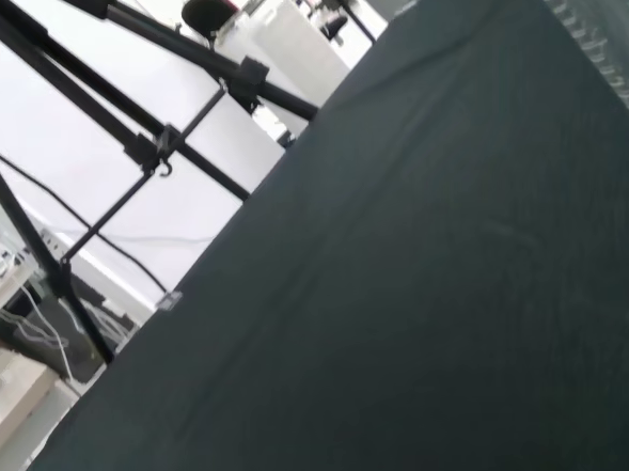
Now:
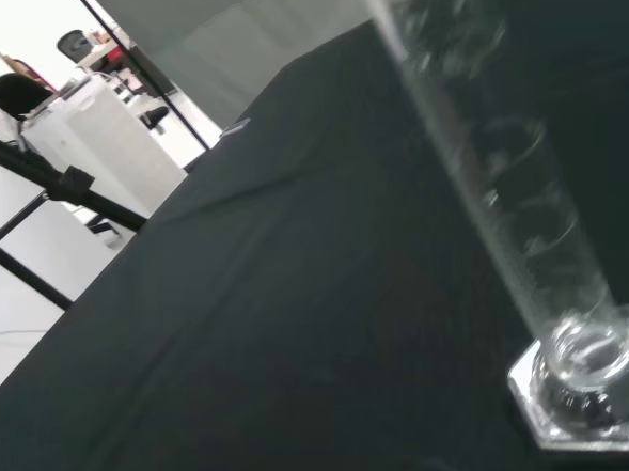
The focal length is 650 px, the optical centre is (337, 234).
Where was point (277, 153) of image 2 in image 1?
[452, 20]
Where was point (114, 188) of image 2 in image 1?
hidden
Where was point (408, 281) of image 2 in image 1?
[608, 124]
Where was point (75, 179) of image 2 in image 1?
[251, 71]
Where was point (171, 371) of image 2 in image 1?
[339, 241]
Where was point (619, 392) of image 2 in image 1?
out of view
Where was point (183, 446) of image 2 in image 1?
[350, 309]
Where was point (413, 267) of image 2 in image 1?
[616, 108]
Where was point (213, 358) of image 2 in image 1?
[380, 226]
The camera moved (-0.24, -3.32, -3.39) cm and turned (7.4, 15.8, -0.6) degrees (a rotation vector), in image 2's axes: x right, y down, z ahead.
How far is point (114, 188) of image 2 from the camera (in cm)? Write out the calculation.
Same point in image 1: hidden, so can't triangulate
Depth ≈ 271.6 cm
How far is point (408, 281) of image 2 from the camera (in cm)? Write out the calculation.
Same point in image 1: (608, 124)
Lens distortion: small
Without the rotation = (608, 124) rotated by (-7.4, -15.8, 0.6) degrees = (413, 216)
Disparity in y = 216 - 281 = -65 px
Pixels from centre = 216 - 234 = -18 px
Depth = (focal length · move down - pixels from centre · move ahead) / disparity = (650 · (-3.32) - (-18) · (-3.39)) / (-65) = (-2158 - 61.02) / (-65) = -2219.02 / (-65) = 34.1 cm
